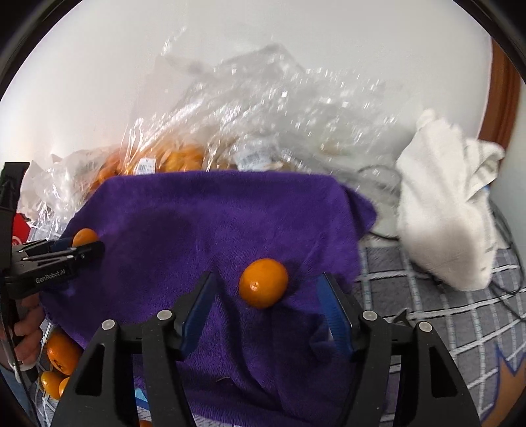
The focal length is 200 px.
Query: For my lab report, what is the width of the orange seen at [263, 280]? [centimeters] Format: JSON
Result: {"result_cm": 3.0}
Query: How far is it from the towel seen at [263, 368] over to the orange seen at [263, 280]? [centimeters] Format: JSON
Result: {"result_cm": 5.9}
